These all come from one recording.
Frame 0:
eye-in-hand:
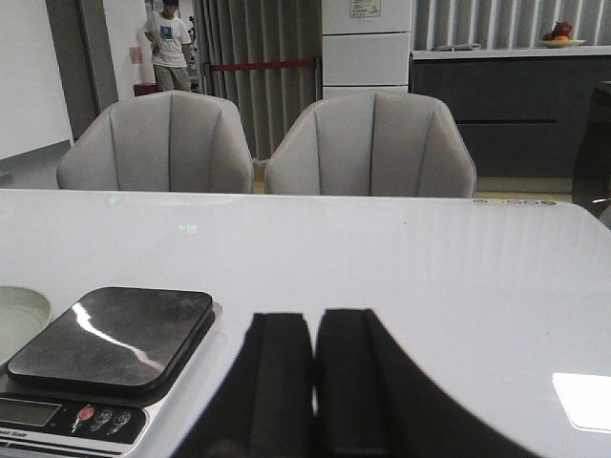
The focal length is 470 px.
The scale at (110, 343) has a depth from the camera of 40.4 centimetres.
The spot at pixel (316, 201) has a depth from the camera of 86.6 centimetres.
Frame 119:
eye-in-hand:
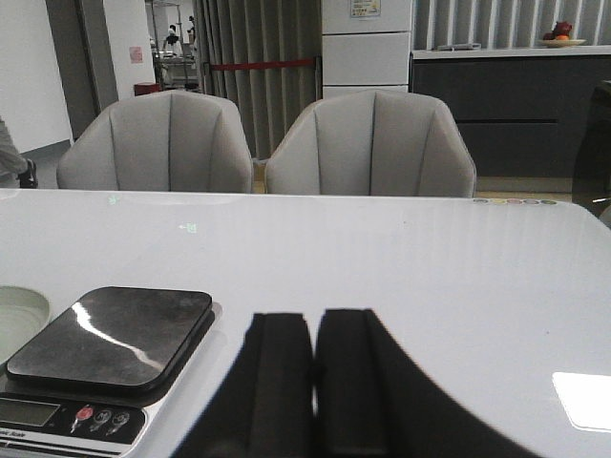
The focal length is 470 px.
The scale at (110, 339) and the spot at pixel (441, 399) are 38.5 centimetres apart.
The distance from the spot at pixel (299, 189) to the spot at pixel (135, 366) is 79.7 centimetres.
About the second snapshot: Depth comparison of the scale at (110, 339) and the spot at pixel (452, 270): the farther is the spot at pixel (452, 270).
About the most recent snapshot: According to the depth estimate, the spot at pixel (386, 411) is 8.4 centimetres from the camera.
